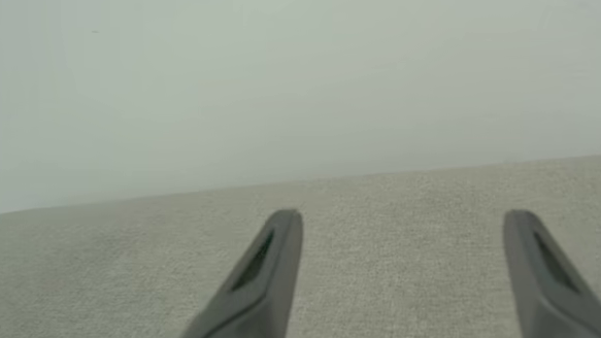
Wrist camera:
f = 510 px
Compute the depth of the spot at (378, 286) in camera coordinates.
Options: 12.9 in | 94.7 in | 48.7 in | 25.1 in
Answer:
12.9 in
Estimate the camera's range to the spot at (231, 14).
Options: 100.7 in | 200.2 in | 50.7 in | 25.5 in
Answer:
25.5 in
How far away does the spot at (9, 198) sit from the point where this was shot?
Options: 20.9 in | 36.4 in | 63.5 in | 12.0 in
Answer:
36.4 in
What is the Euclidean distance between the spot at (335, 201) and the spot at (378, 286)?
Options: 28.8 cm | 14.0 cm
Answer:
14.0 cm
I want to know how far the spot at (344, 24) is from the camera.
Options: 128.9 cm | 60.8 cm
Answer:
60.8 cm
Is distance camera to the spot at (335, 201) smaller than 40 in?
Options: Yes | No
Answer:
Yes
